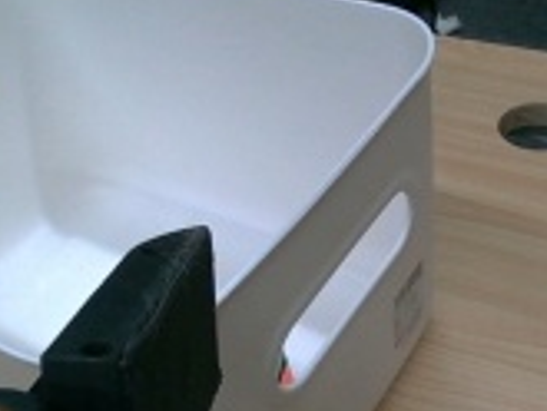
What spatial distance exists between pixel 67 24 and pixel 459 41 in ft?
0.911

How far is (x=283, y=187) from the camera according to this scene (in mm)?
373

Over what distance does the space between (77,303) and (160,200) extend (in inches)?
3.11

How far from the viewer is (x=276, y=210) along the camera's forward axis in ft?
1.276

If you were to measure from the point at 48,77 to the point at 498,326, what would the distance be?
0.900ft

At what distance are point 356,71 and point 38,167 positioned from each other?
0.219 meters

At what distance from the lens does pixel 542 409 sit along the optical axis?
294mm

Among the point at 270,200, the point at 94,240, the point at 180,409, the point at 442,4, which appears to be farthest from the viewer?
the point at 442,4

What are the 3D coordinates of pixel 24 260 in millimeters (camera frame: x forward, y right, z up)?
(424, -139, -32)

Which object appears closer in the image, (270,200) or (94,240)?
(270,200)

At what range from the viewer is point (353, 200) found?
0.706 ft

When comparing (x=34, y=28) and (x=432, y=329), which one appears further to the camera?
(x=34, y=28)

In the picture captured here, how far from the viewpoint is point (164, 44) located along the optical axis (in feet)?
1.193

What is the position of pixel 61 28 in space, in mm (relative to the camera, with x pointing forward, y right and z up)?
(397, -108, 91)

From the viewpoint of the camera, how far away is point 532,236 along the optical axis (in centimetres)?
37.0

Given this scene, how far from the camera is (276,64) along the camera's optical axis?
12.86 inches

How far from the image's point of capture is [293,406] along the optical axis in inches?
8.90

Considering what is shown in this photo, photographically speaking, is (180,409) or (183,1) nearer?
(180,409)

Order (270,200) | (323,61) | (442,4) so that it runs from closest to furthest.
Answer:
1. (323,61)
2. (270,200)
3. (442,4)

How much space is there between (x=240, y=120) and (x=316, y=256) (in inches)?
6.61

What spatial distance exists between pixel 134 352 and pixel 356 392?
0.698ft

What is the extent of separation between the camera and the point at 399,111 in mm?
226

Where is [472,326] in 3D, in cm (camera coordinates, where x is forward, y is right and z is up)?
(33.4, 9.6, -5.8)
